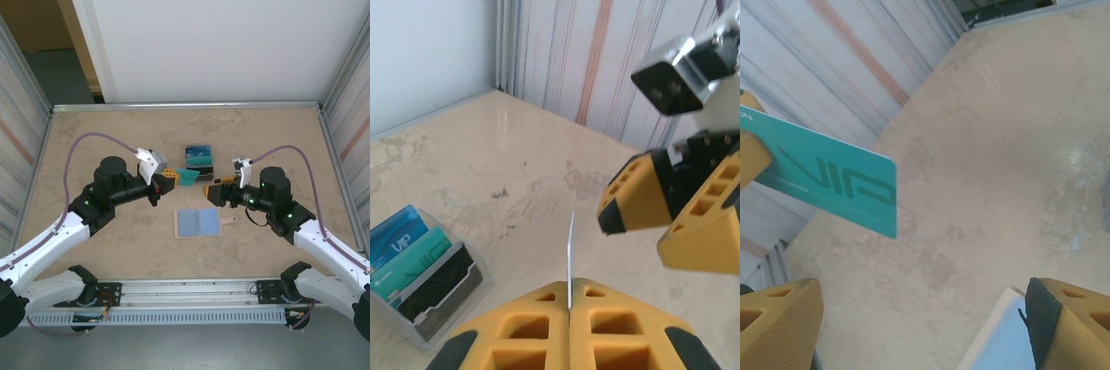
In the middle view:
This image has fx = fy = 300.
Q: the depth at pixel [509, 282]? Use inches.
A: 15.3 in
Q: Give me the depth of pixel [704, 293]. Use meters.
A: 0.414 m
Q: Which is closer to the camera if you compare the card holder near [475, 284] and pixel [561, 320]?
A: Pixel [561, 320]
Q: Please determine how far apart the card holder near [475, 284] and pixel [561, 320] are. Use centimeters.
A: 32.9 cm
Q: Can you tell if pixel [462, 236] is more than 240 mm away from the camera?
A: Yep
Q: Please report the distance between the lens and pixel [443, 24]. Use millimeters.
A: 695 mm
